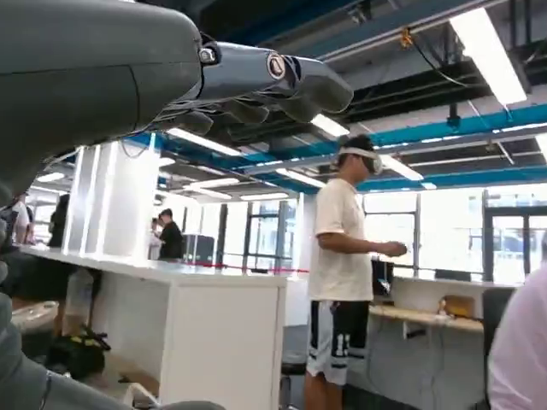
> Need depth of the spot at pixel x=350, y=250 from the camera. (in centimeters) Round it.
Roughly 173cm from the viewpoint.
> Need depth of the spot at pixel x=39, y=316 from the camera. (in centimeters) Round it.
Roughly 54cm from the viewpoint.
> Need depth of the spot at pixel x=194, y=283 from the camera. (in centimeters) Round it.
Roughly 44cm from the viewpoint.
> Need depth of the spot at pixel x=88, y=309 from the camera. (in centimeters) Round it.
Roughly 92cm from the viewpoint.
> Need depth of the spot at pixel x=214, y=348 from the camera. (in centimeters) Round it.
Roughly 46cm from the viewpoint.
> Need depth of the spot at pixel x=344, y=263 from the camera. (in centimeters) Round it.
Roughly 177cm from the viewpoint.
